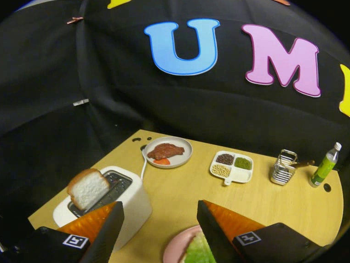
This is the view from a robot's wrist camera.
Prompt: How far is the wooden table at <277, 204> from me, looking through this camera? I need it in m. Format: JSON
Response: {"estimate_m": 0.349}

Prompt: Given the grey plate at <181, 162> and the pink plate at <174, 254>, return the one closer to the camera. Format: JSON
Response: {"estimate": "pink plate"}

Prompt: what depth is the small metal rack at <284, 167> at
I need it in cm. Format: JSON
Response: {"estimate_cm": 41.0}

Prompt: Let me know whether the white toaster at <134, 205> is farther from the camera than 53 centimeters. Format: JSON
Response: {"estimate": false}

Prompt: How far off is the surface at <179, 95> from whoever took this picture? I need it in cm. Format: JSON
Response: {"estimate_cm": 69.4}

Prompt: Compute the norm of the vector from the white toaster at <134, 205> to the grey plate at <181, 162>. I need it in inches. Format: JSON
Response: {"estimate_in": 13.0}

